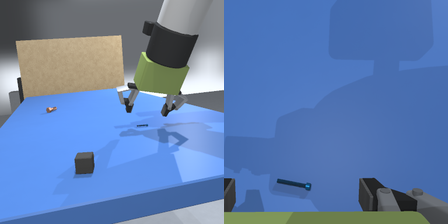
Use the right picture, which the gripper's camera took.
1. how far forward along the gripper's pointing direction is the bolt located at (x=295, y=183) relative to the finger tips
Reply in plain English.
Looking down the gripper's axis, the fingertips are behind the bolt located at (x=295, y=183) by 1.0 in.
